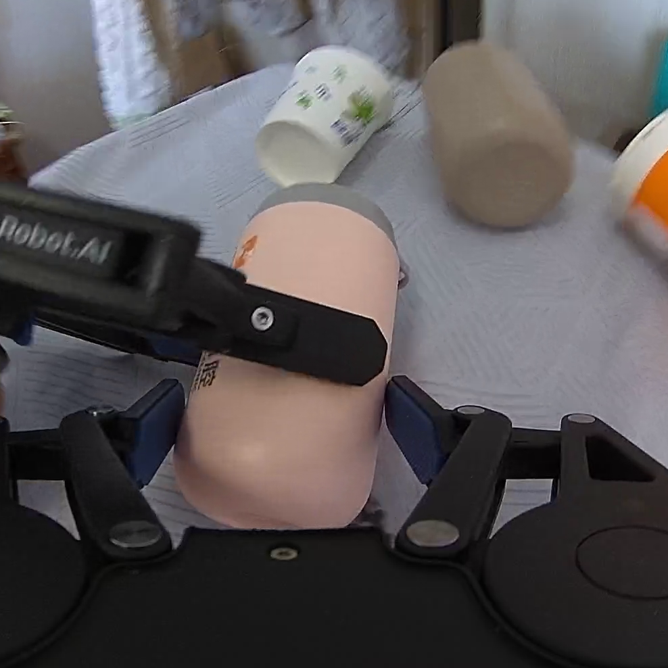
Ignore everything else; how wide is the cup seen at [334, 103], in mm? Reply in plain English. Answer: Maybe 57 mm.
